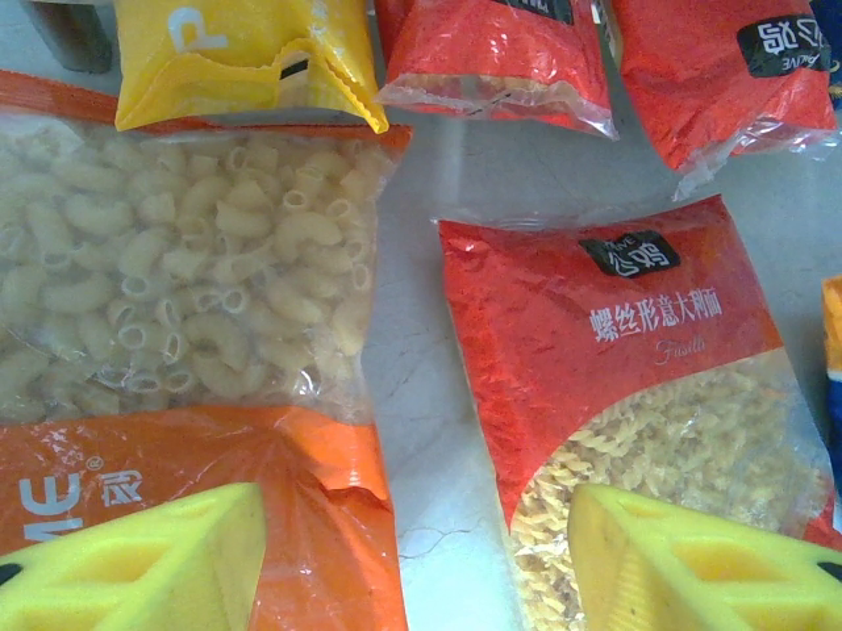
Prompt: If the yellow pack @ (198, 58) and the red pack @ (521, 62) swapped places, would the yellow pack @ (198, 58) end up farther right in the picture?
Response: yes

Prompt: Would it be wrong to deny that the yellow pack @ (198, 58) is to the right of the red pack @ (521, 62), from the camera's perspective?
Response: no

